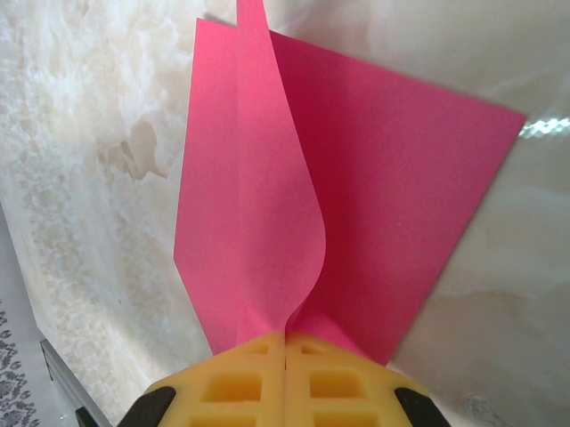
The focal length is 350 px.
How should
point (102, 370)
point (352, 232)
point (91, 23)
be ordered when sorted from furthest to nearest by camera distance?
point (102, 370) > point (91, 23) > point (352, 232)

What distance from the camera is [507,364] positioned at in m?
0.073

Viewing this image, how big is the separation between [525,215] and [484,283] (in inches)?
0.64

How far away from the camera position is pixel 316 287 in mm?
106

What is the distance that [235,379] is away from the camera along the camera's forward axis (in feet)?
0.231

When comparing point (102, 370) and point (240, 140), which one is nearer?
point (240, 140)

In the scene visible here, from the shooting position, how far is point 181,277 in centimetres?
16.7

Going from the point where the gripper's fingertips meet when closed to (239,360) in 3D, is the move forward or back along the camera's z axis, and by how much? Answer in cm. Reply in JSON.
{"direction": "back", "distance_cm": 2.0}

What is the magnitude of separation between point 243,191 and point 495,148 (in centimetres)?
7.1

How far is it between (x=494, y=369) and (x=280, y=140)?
0.076 meters

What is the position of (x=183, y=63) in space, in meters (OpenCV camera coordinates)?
(-0.037, -0.055, 0.125)

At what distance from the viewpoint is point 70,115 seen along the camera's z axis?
0.217 m

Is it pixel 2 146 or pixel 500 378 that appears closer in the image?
pixel 500 378

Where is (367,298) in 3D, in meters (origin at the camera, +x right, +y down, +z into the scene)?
(0.022, 0.022, 0.094)

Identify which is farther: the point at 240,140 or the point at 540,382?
the point at 240,140

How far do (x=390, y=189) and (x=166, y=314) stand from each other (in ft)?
0.499

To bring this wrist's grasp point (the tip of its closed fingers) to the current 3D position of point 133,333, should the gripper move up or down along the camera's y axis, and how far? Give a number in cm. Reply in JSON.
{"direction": "down", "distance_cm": 4.3}

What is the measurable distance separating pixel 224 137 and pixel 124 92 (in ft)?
0.246

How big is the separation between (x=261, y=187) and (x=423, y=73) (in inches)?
2.15

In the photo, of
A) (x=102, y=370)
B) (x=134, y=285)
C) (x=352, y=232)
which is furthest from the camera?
(x=102, y=370)

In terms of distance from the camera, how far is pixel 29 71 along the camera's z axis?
0.256m

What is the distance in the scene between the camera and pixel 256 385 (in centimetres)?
7.0

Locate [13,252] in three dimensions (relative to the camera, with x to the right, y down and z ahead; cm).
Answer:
(-43.4, 5.6, 55.3)

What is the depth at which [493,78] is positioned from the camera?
63mm

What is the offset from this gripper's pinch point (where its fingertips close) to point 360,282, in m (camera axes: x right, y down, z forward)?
(0.020, -0.018, 0.001)

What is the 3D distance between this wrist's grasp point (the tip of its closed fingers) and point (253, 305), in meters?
0.030

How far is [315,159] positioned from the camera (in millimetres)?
95
